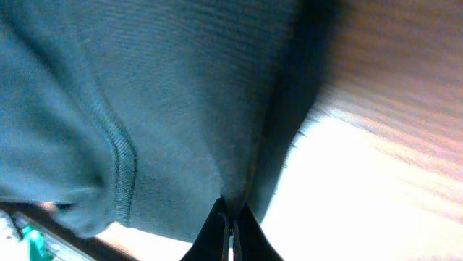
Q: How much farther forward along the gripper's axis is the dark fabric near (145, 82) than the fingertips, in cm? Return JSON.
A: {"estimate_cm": 6.2}
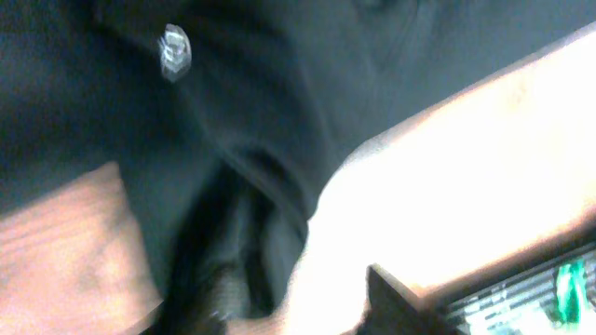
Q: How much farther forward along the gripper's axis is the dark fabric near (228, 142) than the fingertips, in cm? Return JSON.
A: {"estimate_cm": 8.4}
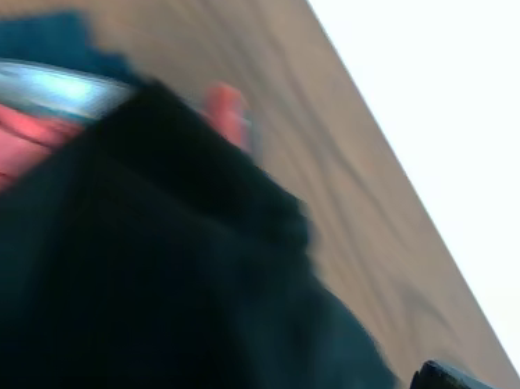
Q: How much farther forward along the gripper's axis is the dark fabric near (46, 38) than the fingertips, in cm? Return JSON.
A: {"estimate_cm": 28.9}
